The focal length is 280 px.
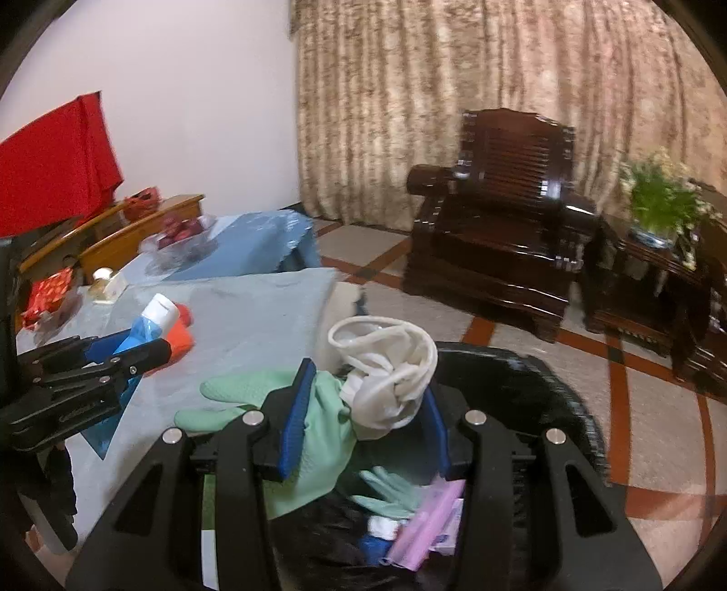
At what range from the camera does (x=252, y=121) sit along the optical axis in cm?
179.9

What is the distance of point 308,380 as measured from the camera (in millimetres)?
106

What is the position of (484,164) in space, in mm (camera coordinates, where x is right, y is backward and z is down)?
(699, -1390, -778)

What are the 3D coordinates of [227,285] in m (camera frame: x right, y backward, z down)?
(-0.271, -0.505, -0.025)

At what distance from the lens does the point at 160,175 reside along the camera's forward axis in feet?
4.43

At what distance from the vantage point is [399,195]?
6.691 feet

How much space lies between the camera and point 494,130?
1298mm

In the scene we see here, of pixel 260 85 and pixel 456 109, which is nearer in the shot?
pixel 456 109

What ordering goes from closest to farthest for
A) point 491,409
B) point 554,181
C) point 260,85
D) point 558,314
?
point 491,409, point 558,314, point 554,181, point 260,85

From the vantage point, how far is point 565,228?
0.87 metres

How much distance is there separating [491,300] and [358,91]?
183.5cm

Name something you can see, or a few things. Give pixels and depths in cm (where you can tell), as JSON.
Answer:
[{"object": "tube", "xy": [148, 325], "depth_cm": 15.4}, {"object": "pink packet", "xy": [427, 523]}, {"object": "green rubber glove", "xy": [327, 428], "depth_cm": 9.9}, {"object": "black-lined trash bin", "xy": [523, 364], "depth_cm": 28.7}]

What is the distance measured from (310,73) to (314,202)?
127.0 centimetres

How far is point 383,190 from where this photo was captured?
208.6 cm

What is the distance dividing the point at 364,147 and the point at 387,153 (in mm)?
204

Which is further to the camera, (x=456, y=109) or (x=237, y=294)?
(x=456, y=109)

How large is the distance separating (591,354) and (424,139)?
5.562 feet

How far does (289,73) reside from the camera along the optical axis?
6.057ft
